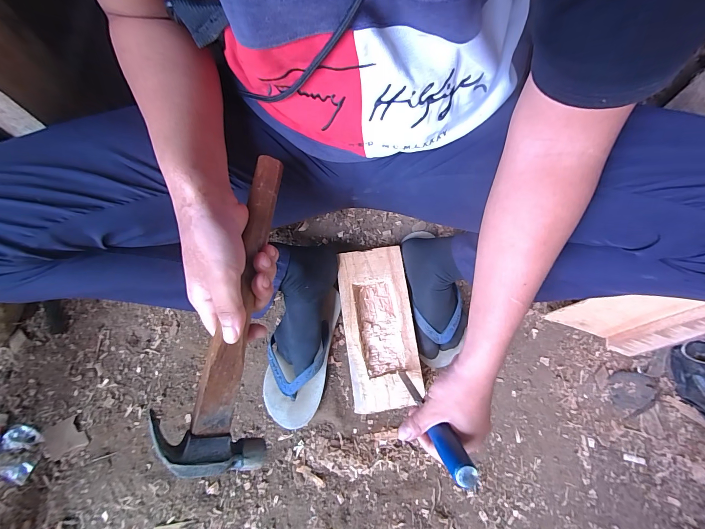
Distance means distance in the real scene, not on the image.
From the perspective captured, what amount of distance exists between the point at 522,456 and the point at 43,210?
70.4 cm

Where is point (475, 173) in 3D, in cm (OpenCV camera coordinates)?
(12.8, -9.4, 32.3)

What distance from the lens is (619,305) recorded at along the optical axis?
1.600ft

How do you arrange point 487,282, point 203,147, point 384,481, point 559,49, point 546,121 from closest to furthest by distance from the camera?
point 559,49, point 546,121, point 203,147, point 487,282, point 384,481

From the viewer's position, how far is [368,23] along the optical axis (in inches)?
8.26

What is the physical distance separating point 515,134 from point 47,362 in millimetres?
761

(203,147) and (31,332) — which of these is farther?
(31,332)

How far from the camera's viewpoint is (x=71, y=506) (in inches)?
18.96

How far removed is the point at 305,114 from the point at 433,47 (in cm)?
12.7

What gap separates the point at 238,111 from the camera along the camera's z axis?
1.098ft

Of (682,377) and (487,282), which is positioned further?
(682,377)

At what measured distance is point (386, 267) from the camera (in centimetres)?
53.9

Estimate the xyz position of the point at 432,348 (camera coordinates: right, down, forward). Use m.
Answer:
(0.136, 0.144, 0.530)

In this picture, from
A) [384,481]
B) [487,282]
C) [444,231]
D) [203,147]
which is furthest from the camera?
[444,231]

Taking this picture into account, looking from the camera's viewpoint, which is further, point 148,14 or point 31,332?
point 31,332

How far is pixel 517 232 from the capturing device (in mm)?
266

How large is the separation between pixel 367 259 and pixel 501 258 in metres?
0.28

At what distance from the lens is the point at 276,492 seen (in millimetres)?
509

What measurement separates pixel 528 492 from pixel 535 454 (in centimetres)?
5.9

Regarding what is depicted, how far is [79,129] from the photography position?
29.6 centimetres

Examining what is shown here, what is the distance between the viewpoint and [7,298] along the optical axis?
28.8cm

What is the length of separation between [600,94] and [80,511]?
813 millimetres

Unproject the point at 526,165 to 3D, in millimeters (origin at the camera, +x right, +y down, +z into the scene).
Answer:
(144, -82, 257)
